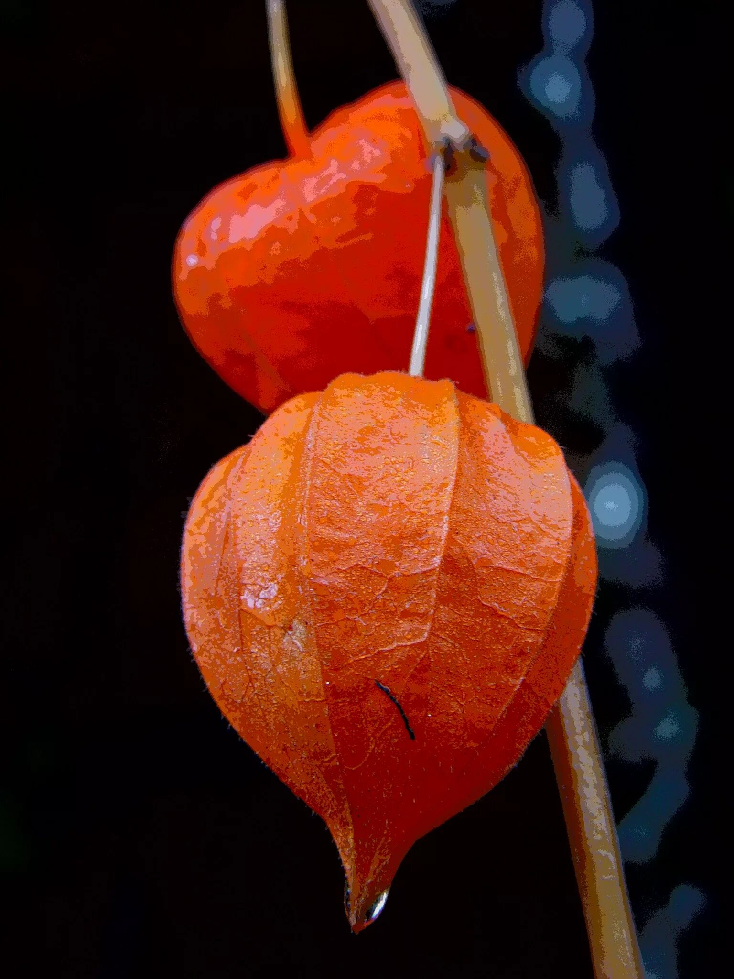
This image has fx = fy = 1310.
1. camera to the orange physalis husk @ (x=390, y=603) distance pls
I need it in centimeters.
12.2 cm
2. distance camera the thin plant stem @ (x=428, y=272)
I need it in centimeters.
13.6 cm
3. Need depth of the point at (x=318, y=475) from the camera. I need it in centimeters.
12.5 cm
4. Distance between the orange physalis husk @ (x=390, y=603) and the thin plant stem @ (x=428, y=272) please
I need it in centimeters.
3.6 cm
